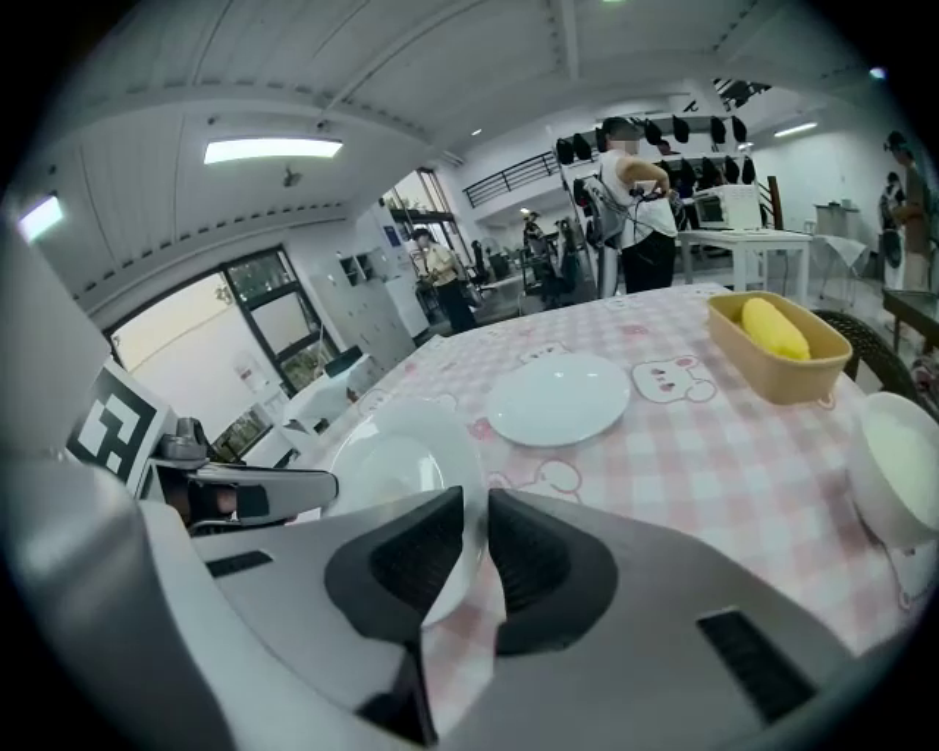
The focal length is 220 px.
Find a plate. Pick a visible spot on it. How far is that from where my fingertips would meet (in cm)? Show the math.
Where the fingertips would meet: pixel (461, 485), depth ≈ 10.7 cm
Plate: pixel (559, 399), depth ≈ 23.4 cm
Forward = object depth − fingertip depth = 23.4 − 10.7 = 12.7 cm
Right of the fingertips ≈ 9.9 cm
Down from the fingertips ≈ -3.3 cm
Total distance = √(forward² + right² + down²) = √(12.7² + 9.9² + (-3.3)²) = 16.4 cm
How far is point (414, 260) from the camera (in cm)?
410.7
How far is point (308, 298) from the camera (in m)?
2.758
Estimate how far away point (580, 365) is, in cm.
26.7
